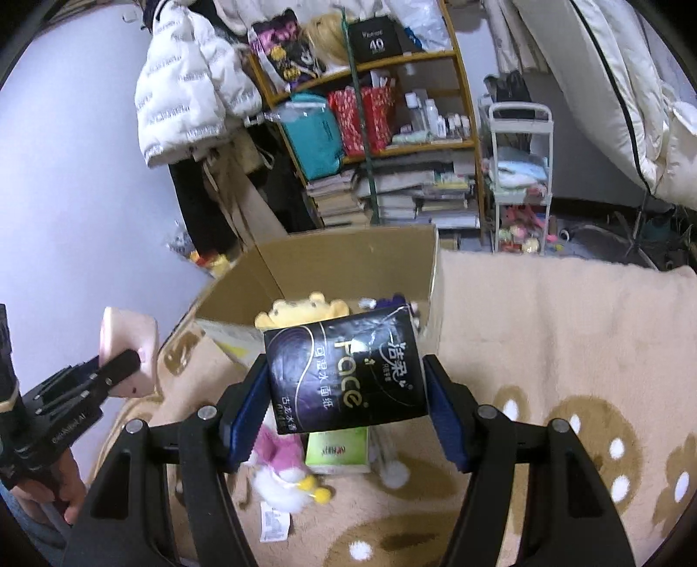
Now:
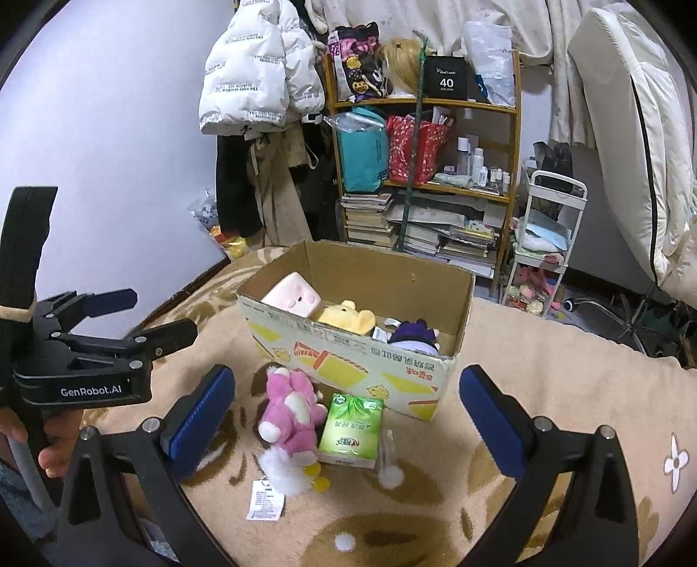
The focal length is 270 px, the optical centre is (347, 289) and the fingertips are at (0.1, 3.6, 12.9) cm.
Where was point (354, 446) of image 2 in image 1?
[340, 453]
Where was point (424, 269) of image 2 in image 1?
[381, 238]
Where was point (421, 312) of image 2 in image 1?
[396, 285]
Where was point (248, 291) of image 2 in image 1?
[203, 313]
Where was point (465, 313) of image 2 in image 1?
[432, 275]
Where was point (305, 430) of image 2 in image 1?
[287, 445]
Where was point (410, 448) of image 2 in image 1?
[408, 439]
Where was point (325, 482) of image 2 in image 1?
[326, 492]
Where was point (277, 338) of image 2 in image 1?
[245, 353]
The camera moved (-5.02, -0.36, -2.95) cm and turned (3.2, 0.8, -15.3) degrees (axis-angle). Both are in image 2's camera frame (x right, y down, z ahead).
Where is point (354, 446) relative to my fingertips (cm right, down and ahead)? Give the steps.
In image 1: (340, 453)
Lens distortion: too large to triangulate
Estimated depth: about 21.1 cm
Right of the camera: about 0.6 cm
Down from the camera: about 13.9 cm
Offset = (right, down, depth) - fingertips = (0.6, 13.9, 21.1) - (0.1, 3.6, 12.9) = (0.5, 10.3, 8.2) cm
Is that point where the fingertips would close? no
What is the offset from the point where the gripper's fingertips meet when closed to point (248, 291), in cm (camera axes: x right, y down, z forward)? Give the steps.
In image 1: (203, 313)
Lens distortion: too large to triangulate
Estimated depth: about 30.7 cm
Right of the camera: about -11.9 cm
Down from the camera: about 0.1 cm
Offset = (right, down, depth) - fingertips = (-11.9, 0.1, 30.7) - (0.1, 3.6, 12.9) = (-12.0, -3.5, 17.8) cm
Is that point where the fingertips would close? no
